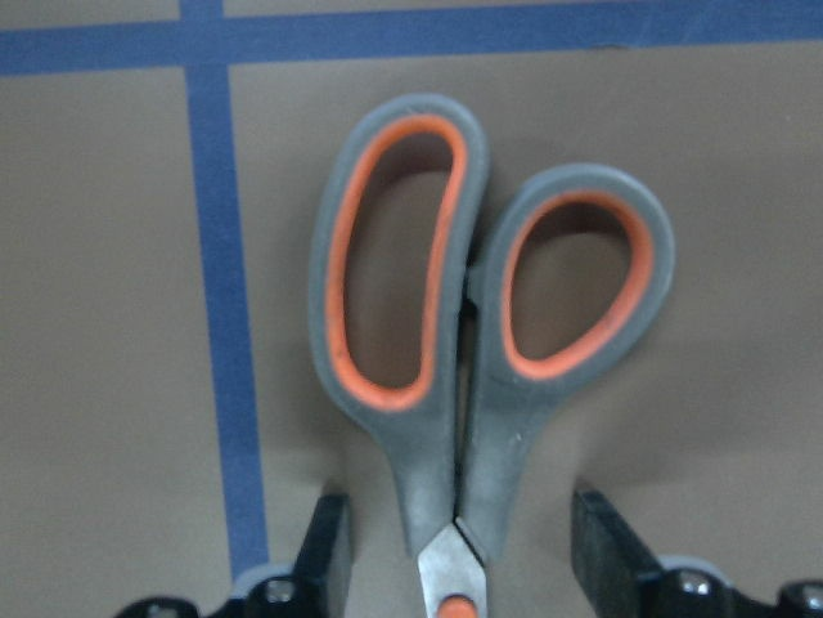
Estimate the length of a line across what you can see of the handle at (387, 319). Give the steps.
Actual size ≈ 3.4 cm
Edges: (309, 312), (457, 327)
Apparent size = √((457 − 309)² + (327 − 312)²) = 149 px
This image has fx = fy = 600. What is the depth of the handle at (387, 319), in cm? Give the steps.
Depth = focal length × actual size / apparent size = 600 × 3.4 / 149 = 13.7 cm
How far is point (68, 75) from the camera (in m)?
0.137
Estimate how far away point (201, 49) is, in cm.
13.5
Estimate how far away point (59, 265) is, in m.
0.143
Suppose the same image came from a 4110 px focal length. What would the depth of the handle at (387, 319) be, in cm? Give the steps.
Depth = focal length × actual size / apparent size = 4110 × 3.4 / 149 = 93.8 cm
